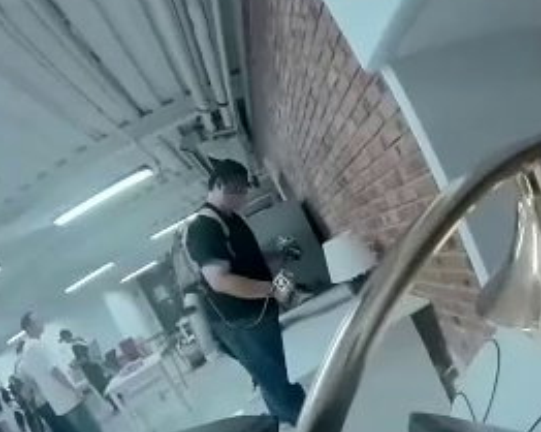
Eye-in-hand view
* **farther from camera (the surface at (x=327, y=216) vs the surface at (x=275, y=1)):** The surface at (x=327, y=216)
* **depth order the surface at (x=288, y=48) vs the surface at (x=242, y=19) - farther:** The surface at (x=242, y=19)
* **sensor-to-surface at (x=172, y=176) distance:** 3.91 meters
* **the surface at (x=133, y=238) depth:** 3.84 meters
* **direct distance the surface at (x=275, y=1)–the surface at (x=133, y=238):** 3.31 meters
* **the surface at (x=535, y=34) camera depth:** 0.23 meters
